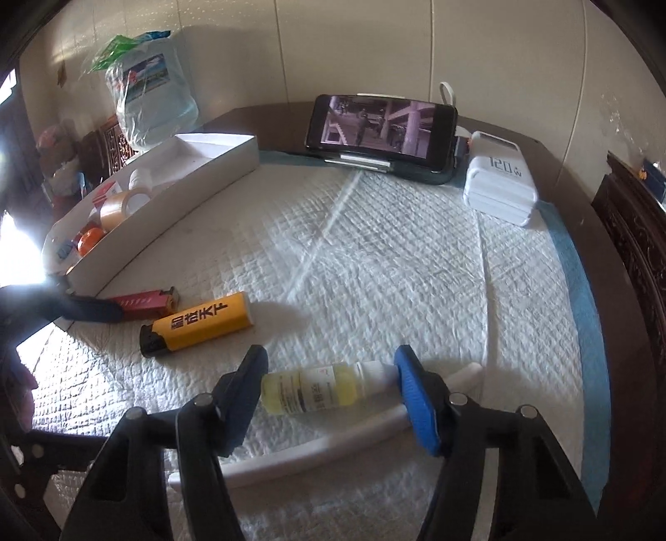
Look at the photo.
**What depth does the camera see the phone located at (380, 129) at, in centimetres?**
Depth: 22.1 cm.

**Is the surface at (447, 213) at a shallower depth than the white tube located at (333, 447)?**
no

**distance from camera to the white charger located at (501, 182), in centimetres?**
Its depth is about 17.0 cm.

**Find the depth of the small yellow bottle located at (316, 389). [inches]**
The camera is 4.0 in from the small yellow bottle located at (316, 389).

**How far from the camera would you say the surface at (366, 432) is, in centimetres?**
9.4 cm, roughly.

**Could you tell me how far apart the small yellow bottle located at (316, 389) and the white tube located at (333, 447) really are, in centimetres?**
It's about 2.7 cm.

